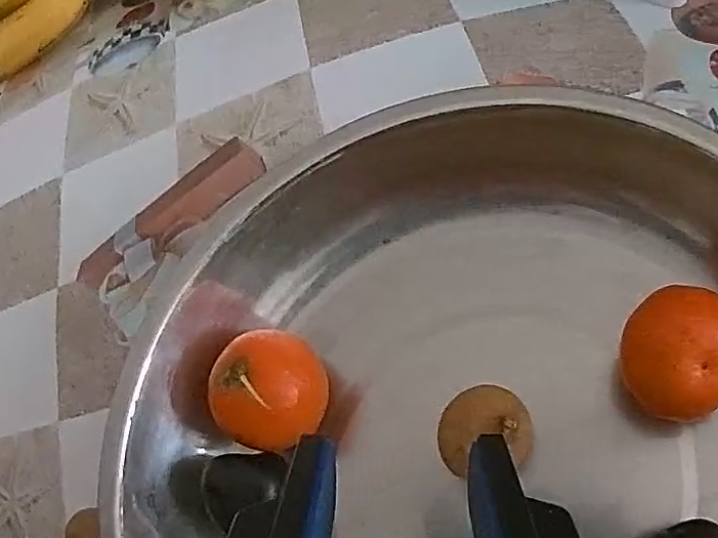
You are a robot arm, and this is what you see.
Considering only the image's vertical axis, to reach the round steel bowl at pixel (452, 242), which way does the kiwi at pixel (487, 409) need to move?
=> Up.
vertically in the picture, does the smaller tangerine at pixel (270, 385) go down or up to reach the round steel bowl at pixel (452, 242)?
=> Up.
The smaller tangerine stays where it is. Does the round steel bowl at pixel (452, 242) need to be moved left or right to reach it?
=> Left.
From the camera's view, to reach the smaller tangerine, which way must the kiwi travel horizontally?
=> Left.
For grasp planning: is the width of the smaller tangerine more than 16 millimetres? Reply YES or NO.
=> YES.
